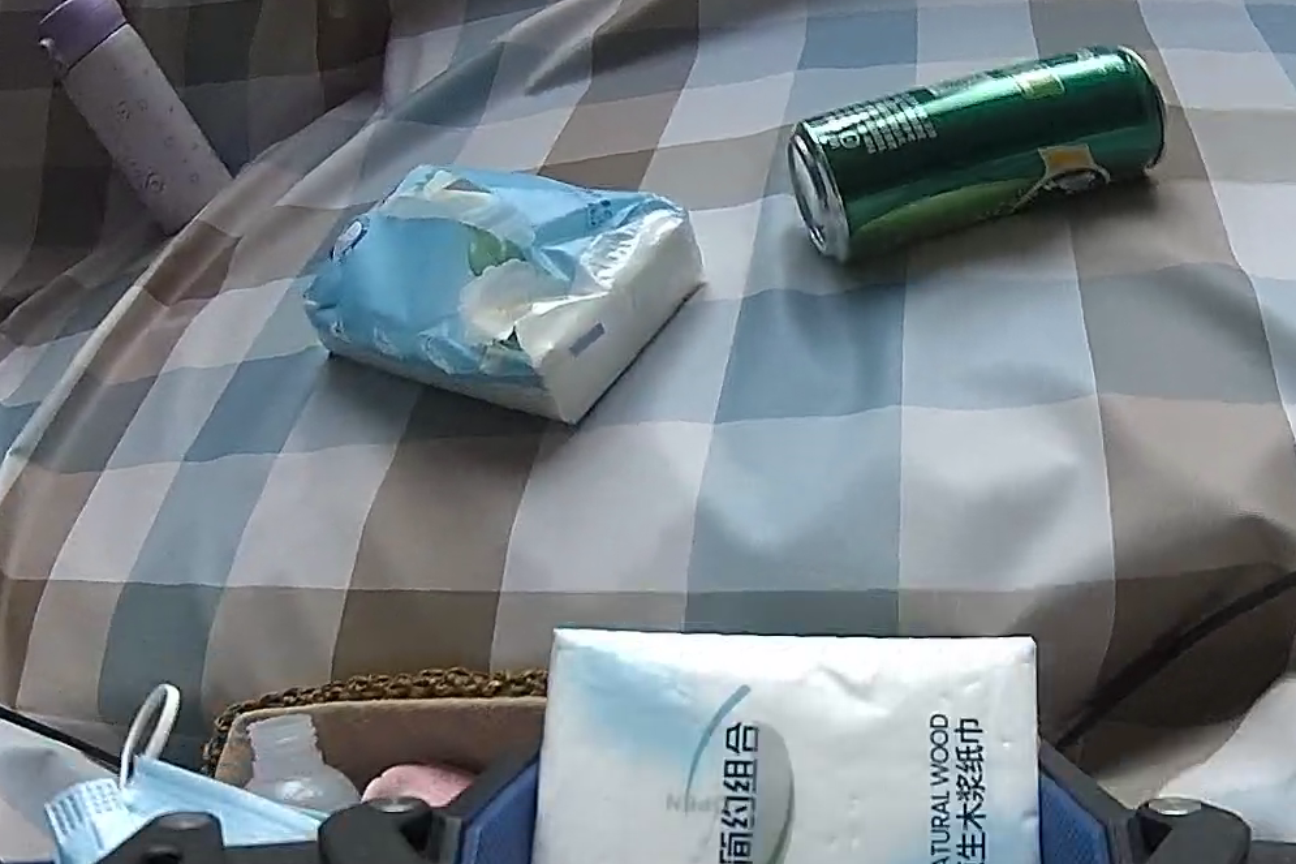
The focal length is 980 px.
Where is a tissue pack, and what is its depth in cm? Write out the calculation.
Pixel: (766, 812)
Opposite edges: (540, 805), (1037, 816)
Span in pixels = sqrt((1037 - 540)^2 + (816 - 805)^2) = 497 px
Actual span ≈ 6.6 cm
Distance = focal length * actual span / span in pixels = 980 * 6.6 / 497 = 13.0 cm
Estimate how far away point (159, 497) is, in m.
0.360
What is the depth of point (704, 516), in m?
0.297
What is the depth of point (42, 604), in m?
0.341
